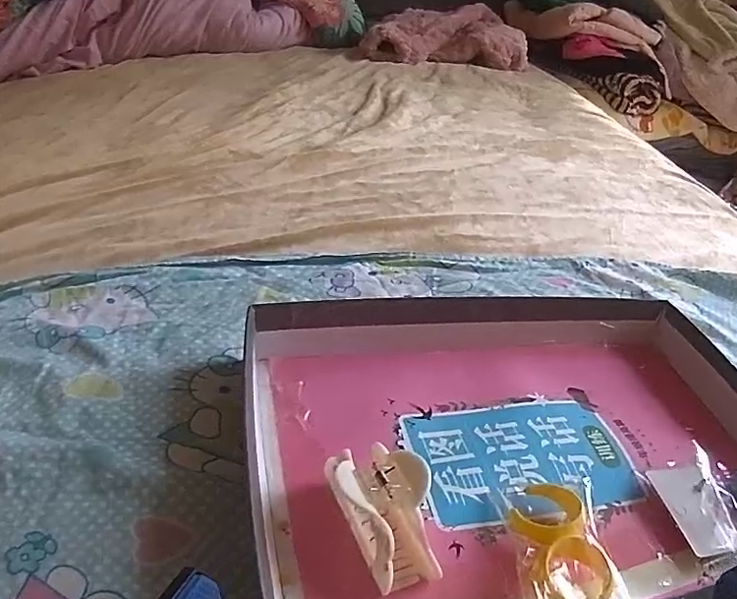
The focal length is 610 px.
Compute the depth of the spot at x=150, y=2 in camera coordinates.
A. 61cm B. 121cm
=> B.
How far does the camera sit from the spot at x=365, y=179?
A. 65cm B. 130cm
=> A.
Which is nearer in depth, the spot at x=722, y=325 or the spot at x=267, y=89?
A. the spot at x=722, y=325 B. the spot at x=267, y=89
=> A.
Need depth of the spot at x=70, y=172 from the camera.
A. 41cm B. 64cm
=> B.
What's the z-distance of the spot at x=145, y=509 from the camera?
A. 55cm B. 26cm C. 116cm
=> B.
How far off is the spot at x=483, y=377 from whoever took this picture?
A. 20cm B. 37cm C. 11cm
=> B.
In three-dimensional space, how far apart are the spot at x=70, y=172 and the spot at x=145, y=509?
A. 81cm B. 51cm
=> B.
